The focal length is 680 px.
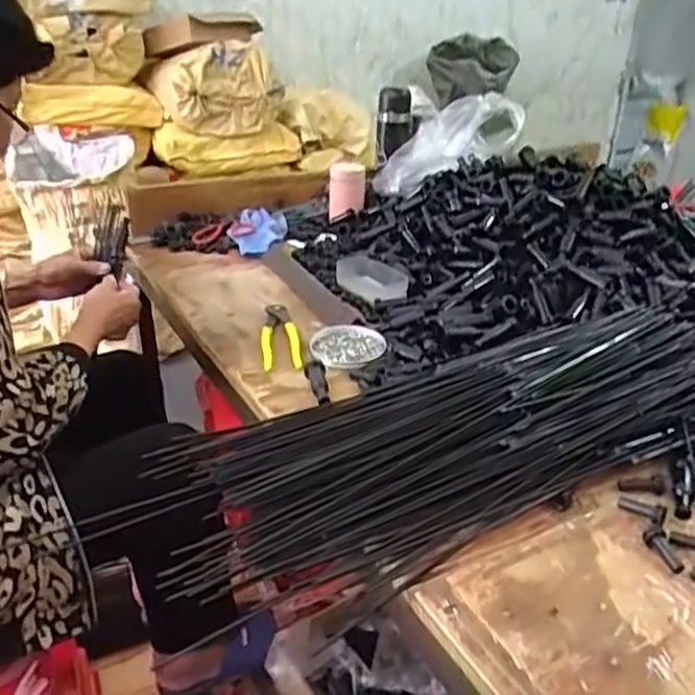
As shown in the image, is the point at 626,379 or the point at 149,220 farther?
the point at 149,220

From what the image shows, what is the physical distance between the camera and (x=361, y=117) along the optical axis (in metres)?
2.181

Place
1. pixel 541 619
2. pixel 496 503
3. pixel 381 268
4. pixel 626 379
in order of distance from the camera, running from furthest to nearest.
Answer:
pixel 381 268 → pixel 626 379 → pixel 496 503 → pixel 541 619

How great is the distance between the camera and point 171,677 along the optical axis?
40.37 inches

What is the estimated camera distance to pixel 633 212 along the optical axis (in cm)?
93.9

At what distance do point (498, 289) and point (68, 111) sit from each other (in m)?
1.710

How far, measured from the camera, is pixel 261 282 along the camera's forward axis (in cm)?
101.5

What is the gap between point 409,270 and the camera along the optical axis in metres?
0.967

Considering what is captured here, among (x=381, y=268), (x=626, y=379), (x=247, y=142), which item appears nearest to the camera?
(x=626, y=379)

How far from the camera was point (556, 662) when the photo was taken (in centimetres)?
44.9

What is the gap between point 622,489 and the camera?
600mm

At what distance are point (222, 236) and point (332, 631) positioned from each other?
2.190 feet

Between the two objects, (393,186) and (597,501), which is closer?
(597,501)

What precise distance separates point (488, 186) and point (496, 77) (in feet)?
5.972

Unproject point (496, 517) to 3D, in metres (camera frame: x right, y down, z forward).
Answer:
(0.121, 0.138, 0.556)

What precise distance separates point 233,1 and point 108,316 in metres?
2.135

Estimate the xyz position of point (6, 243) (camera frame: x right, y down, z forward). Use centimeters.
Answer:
(-106.1, -32.3, 212.5)

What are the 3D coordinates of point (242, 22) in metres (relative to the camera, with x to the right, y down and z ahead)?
(-0.322, -0.997, 2.092)

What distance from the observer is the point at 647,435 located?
613 mm

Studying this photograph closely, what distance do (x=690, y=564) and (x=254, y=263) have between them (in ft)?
2.484

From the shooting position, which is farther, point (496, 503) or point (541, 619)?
point (496, 503)

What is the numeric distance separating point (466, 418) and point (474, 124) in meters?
0.697

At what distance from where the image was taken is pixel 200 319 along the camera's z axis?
0.907m
